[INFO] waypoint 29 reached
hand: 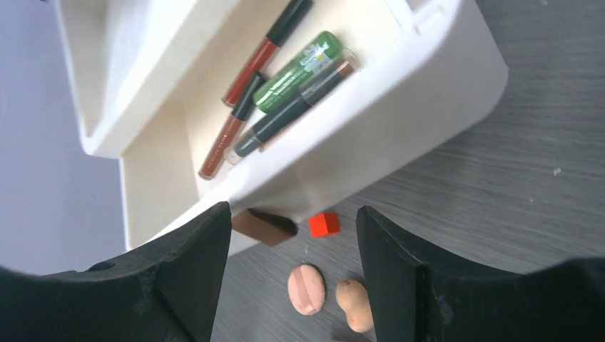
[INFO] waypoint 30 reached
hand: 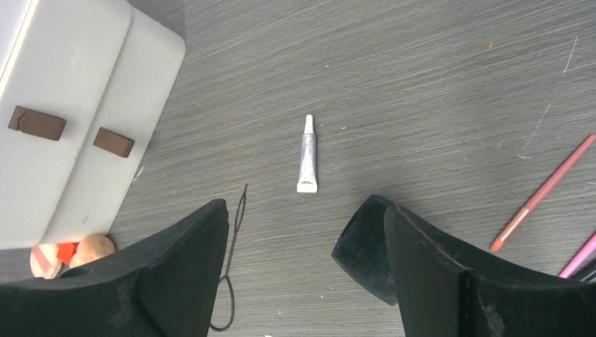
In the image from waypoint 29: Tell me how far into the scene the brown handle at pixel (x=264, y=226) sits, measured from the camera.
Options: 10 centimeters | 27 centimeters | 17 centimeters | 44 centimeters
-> 17 centimeters
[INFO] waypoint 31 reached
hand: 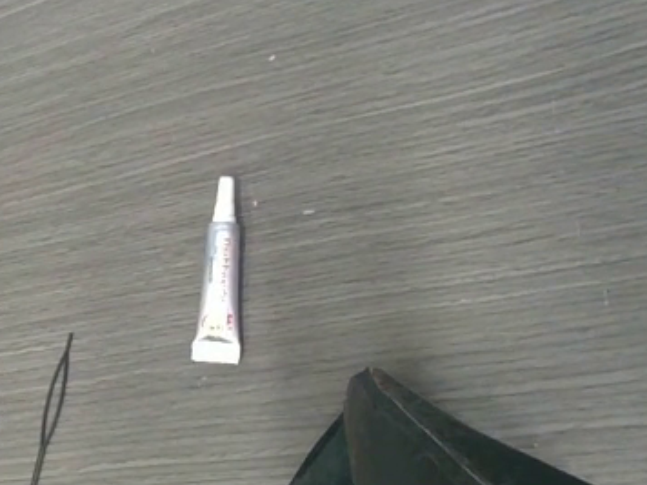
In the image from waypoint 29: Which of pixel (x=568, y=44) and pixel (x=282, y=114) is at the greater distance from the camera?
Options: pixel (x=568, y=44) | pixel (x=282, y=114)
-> pixel (x=568, y=44)
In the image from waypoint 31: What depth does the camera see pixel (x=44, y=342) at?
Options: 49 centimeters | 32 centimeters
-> 32 centimeters
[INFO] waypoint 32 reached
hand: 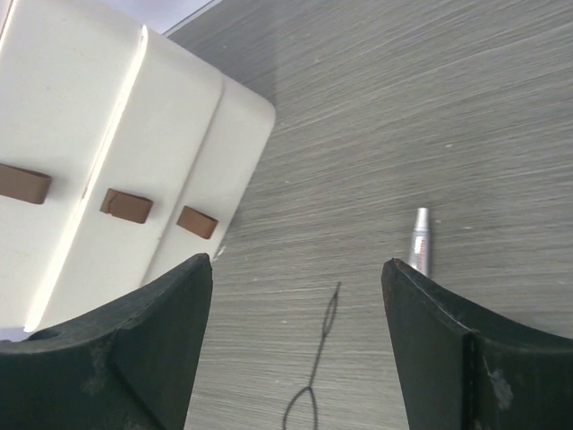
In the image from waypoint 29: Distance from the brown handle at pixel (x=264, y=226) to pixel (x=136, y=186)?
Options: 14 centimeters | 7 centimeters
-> 14 centimeters
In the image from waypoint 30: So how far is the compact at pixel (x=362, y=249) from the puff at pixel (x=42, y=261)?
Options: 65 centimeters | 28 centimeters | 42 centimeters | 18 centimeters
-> 42 centimeters
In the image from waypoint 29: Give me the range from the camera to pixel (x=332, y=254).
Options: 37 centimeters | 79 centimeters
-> 37 centimeters
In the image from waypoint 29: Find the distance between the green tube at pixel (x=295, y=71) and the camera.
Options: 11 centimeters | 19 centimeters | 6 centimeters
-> 19 centimeters
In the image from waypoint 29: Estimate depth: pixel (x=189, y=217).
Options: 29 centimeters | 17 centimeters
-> 17 centimeters
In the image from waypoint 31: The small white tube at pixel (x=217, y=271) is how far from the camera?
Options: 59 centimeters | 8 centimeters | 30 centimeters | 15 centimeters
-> 30 centimeters
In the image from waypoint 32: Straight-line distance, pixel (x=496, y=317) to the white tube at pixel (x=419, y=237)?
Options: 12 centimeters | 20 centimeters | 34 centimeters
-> 20 centimeters
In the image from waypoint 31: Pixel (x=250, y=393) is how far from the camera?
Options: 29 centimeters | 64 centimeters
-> 29 centimeters
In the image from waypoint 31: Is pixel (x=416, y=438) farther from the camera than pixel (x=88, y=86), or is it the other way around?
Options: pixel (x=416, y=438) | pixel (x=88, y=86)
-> pixel (x=88, y=86)
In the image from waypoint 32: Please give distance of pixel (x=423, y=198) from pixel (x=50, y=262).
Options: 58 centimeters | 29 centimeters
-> 29 centimeters
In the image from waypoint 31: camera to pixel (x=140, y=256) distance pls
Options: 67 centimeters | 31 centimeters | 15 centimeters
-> 31 centimeters
